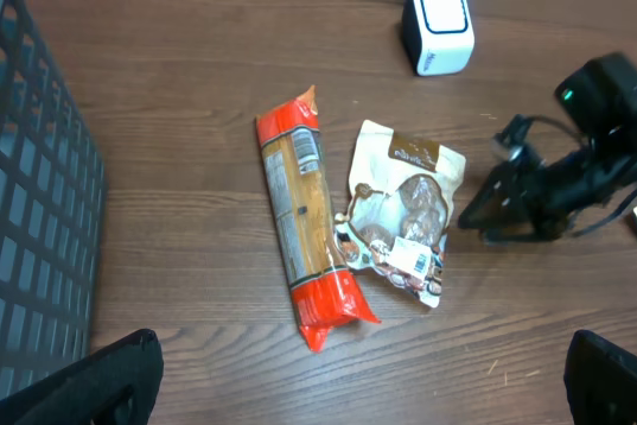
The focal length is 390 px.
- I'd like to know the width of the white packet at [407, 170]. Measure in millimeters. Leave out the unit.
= 125
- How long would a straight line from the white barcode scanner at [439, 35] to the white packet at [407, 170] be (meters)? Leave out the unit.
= 0.222
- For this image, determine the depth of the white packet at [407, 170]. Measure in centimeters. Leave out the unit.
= 50.3
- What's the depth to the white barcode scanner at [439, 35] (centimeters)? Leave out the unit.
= 56.4
